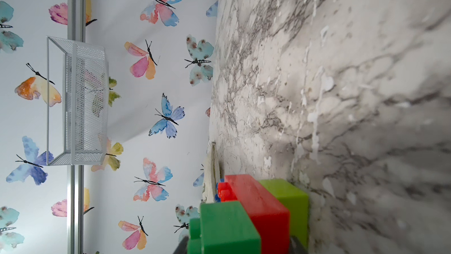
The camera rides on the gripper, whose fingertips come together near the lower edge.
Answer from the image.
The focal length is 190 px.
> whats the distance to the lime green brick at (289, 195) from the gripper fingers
0.037 m
